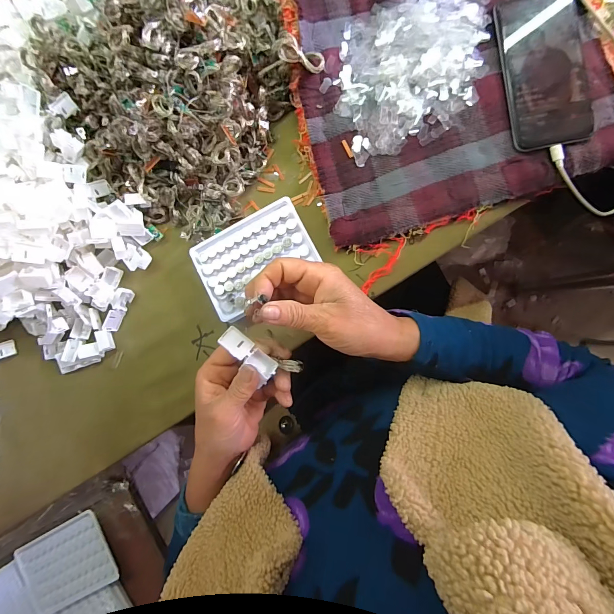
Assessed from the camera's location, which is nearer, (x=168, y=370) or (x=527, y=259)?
(x=168, y=370)

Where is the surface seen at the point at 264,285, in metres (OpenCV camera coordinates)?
(-0.035, -0.017, 0.260)

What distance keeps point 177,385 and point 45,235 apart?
219 mm

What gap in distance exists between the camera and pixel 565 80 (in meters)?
0.33

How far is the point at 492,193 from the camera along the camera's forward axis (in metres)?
0.35

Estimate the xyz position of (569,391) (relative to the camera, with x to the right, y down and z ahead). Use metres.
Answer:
(0.218, 0.071, 0.272)

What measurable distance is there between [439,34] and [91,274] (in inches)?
18.42

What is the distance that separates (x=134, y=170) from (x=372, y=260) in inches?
11.59

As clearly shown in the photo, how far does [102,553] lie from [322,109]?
24.24 inches

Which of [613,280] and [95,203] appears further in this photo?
[613,280]

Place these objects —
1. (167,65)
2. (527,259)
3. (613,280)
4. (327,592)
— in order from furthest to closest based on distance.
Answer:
(527,259)
(613,280)
(167,65)
(327,592)

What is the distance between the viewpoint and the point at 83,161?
0.38m

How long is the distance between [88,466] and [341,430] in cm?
32.6

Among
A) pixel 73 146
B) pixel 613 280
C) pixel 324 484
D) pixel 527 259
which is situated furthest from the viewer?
pixel 527 259

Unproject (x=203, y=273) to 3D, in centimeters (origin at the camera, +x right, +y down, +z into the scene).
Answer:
(-11.9, -3.8, 36.4)

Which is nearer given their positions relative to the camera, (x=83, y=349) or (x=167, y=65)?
(x=167, y=65)

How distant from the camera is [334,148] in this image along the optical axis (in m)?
0.36

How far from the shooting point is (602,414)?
242mm

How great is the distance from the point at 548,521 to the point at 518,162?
1.072 feet

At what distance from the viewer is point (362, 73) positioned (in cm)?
35.3

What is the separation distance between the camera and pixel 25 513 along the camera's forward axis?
42.2 centimetres

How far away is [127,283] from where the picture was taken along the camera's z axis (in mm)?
400

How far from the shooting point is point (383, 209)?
355mm
